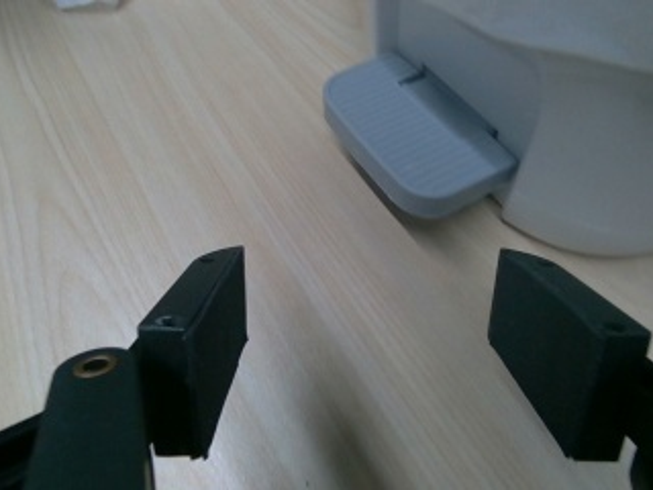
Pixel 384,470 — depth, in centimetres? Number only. 12.5
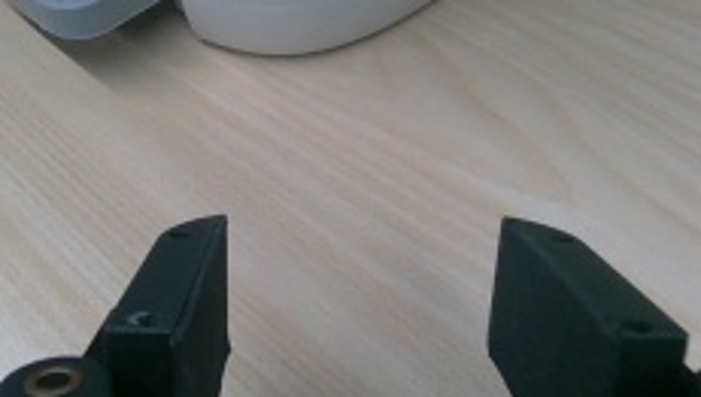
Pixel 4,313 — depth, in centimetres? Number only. 15.3
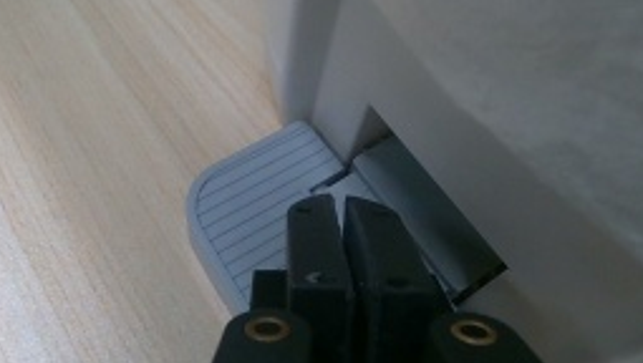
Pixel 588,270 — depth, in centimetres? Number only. 8.3
